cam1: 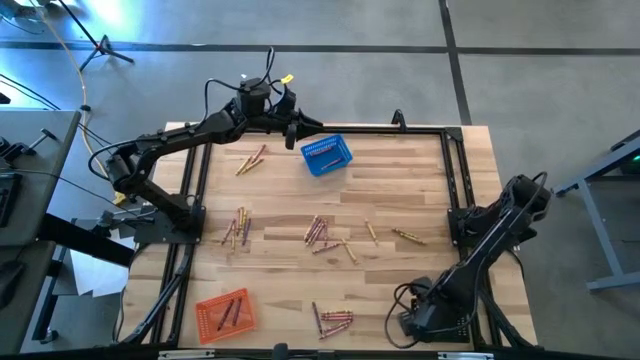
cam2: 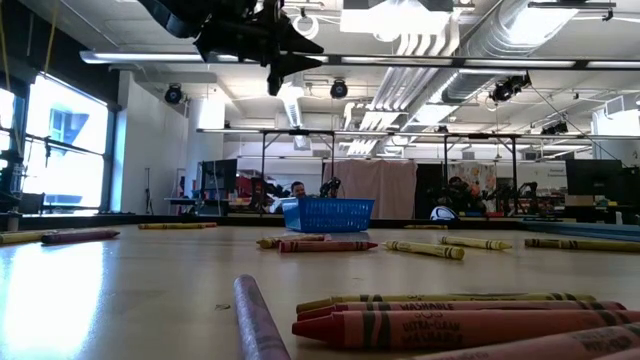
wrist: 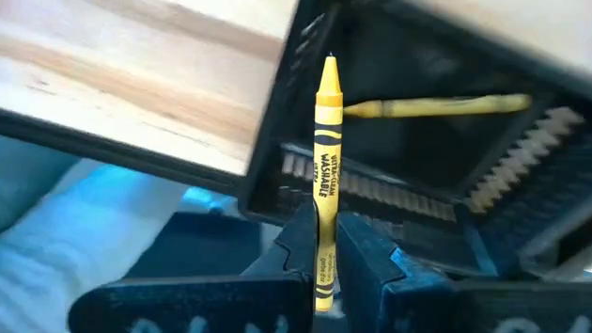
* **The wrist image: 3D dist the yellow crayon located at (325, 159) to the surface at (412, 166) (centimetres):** 11.7
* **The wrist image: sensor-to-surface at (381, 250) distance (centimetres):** 7.3
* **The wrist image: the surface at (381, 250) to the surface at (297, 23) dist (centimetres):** 7.4
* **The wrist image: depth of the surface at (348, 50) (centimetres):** 15.3
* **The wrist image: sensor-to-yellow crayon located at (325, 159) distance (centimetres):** 9.7
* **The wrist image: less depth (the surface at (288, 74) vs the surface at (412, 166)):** surface at (288, 74)
